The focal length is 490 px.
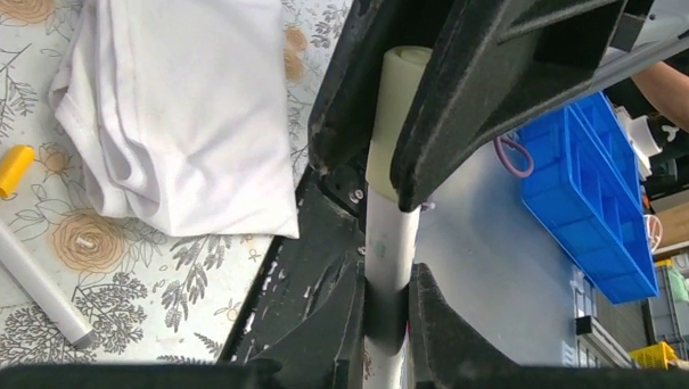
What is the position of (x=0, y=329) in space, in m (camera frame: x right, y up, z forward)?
(-0.177, -0.070, 0.270)

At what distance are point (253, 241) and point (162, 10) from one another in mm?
182

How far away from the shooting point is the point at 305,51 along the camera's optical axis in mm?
522

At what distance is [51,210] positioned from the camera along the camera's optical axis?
30.7cm

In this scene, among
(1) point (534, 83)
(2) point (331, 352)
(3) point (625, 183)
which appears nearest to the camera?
(2) point (331, 352)

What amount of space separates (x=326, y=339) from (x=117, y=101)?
0.995ft

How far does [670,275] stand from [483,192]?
3764 mm

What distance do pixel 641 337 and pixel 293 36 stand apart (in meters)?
3.840

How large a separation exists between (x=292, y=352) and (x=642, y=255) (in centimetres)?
97.4

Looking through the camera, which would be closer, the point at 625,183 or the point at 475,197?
the point at 475,197

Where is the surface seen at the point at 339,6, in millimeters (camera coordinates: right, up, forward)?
(-4, 228, 600)

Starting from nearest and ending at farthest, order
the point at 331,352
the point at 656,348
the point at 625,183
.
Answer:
the point at 331,352 → the point at 625,183 → the point at 656,348

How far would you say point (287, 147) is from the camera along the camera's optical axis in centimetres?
42.0

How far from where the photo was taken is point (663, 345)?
2935 millimetres

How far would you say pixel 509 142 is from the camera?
0.763 m

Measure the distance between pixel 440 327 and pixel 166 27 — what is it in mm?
348

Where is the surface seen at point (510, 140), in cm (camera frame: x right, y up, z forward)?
(27.3, 8.9, 78.0)

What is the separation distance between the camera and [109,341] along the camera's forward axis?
0.300 metres

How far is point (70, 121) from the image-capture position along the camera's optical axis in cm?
31.5

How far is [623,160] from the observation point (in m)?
1.023

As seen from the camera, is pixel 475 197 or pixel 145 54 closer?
pixel 145 54

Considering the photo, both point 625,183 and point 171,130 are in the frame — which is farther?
point 625,183

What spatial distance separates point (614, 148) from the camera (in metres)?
1.031
